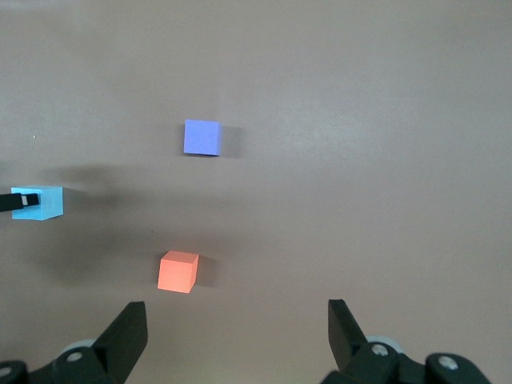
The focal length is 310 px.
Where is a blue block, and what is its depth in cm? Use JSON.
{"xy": [203, 135], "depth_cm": 56.1}
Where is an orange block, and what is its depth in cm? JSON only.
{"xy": [178, 266], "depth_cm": 59.2}
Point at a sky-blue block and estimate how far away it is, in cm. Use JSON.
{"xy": [50, 207], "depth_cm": 59.9}
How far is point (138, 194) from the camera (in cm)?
63.7
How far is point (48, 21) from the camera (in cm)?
59.7
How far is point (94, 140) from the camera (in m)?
0.624
